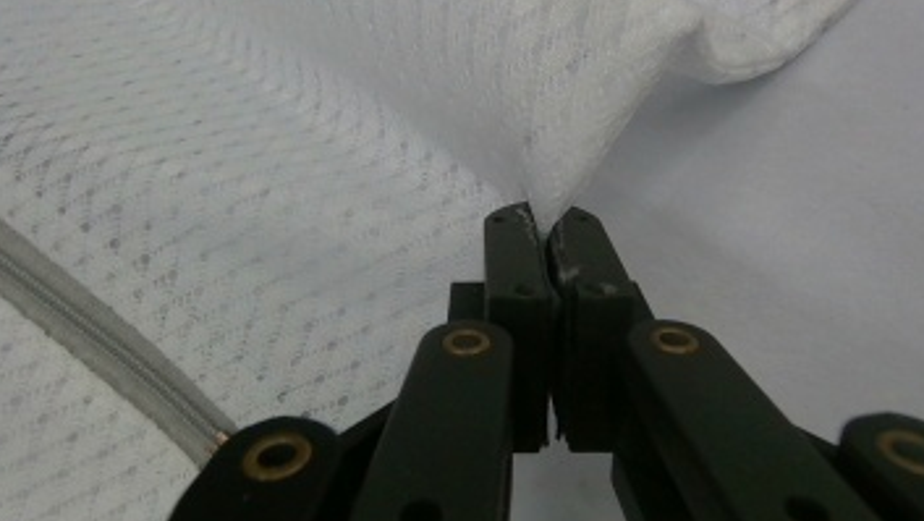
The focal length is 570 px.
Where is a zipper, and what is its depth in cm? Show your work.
Location: (69, 315)
Edge pixels: (60, 341), (96, 299)
Size in pixels = √((96 − 60)² + (341 − 299)²) = 55 px
Actual size ≈ 1.3 cm
Depth = focal length × actual size ÷ size in pixels = 570 × 1.3 ÷ 55 = 13.5 cm
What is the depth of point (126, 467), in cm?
11.5
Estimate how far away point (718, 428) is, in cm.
5.7
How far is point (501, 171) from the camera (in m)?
0.136
